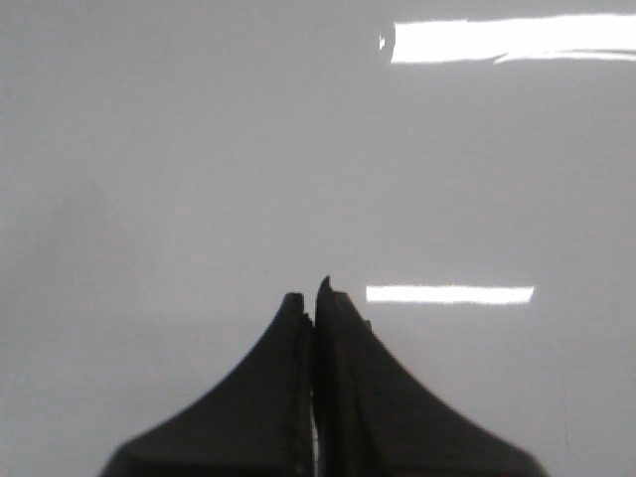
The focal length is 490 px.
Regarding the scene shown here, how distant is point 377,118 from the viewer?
0.427 m

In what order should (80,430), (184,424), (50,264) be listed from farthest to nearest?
(50,264)
(80,430)
(184,424)

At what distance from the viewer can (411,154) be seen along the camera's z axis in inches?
16.49

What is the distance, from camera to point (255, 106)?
43.5 centimetres

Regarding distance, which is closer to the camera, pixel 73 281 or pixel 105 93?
pixel 73 281

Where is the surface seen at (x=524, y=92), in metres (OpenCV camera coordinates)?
(0.178, -0.107, 0.425)

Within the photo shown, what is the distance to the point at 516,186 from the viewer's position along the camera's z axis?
40.9 cm

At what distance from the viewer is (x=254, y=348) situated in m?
0.094

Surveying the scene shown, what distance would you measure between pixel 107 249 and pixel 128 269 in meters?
0.026

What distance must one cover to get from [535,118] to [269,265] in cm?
25.8

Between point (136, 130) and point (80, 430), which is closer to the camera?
point (80, 430)

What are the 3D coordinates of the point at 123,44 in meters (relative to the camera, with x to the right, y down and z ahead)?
(-0.180, -0.159, 0.453)

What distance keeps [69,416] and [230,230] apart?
195 millimetres

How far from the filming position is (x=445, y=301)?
0.394 meters

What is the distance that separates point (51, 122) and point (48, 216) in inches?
3.37

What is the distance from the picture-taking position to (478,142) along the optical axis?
1.371 ft

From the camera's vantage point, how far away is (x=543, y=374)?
38.1cm

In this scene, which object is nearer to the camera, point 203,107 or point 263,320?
point 263,320

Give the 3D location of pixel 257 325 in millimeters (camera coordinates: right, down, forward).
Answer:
(-50, 89, 398)

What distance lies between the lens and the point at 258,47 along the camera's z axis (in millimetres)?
447

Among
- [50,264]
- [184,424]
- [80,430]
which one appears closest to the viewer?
[184,424]

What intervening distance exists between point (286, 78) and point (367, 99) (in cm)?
7.5
